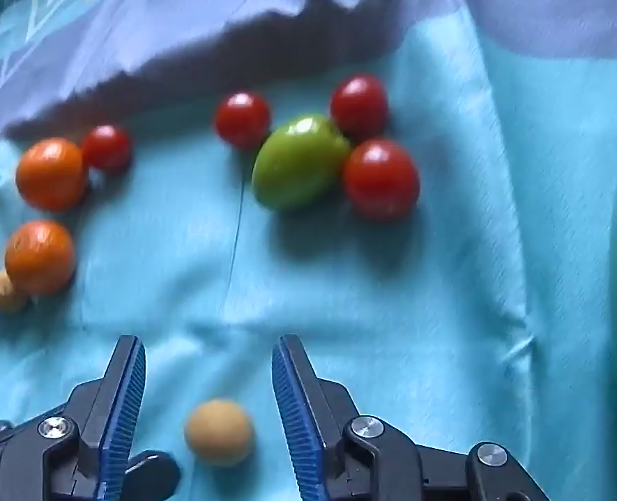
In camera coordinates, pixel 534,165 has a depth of 15.9 cm.
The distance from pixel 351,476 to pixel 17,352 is 21.4 cm.
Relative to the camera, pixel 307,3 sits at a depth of 18.4 cm.
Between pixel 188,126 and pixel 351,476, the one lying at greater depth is pixel 188,126.
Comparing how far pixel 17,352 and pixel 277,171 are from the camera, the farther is pixel 17,352.
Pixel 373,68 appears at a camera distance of 18.7 cm.
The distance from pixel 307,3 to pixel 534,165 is 12.7 cm.
